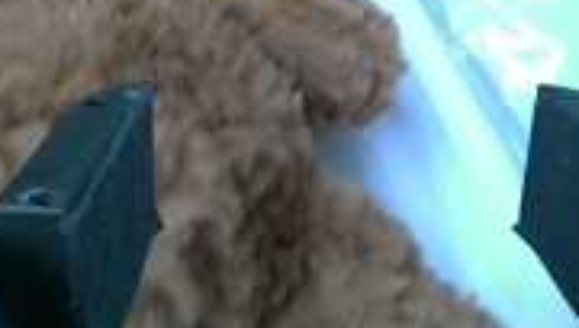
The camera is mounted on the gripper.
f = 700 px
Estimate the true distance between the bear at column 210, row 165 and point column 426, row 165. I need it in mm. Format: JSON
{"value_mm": 154}
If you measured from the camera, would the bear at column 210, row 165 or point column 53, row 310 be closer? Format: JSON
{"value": "point column 53, row 310"}
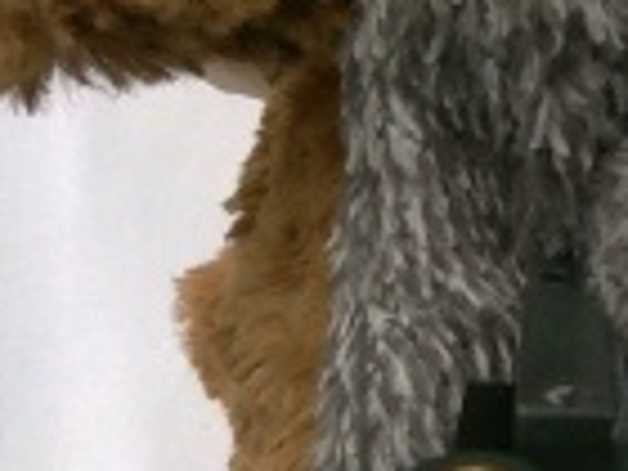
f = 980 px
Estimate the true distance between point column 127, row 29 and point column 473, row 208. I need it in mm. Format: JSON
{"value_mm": 42}
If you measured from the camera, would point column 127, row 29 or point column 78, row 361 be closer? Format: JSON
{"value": "point column 127, row 29"}
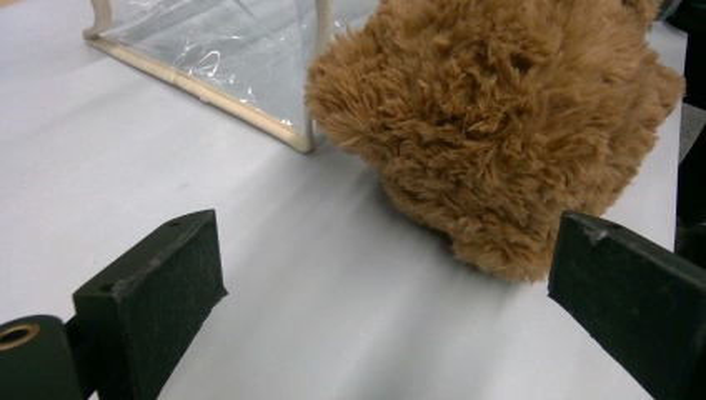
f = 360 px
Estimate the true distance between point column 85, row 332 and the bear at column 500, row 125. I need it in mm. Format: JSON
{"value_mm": 121}
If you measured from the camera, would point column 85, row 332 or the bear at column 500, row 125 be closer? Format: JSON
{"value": "point column 85, row 332"}
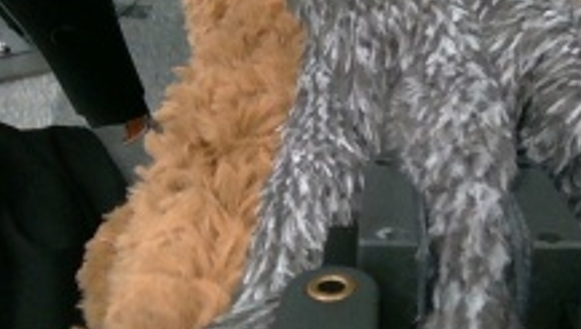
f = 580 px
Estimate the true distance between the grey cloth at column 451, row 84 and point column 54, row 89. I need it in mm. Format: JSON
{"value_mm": 1326}
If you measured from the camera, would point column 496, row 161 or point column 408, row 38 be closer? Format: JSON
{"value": "point column 496, row 161"}
